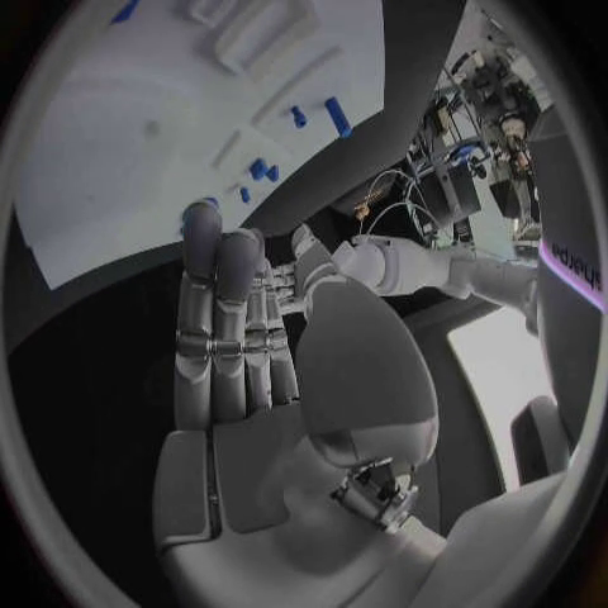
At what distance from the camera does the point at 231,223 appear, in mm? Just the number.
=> 356
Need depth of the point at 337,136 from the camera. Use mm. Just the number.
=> 233
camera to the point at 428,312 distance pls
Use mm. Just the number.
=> 1997
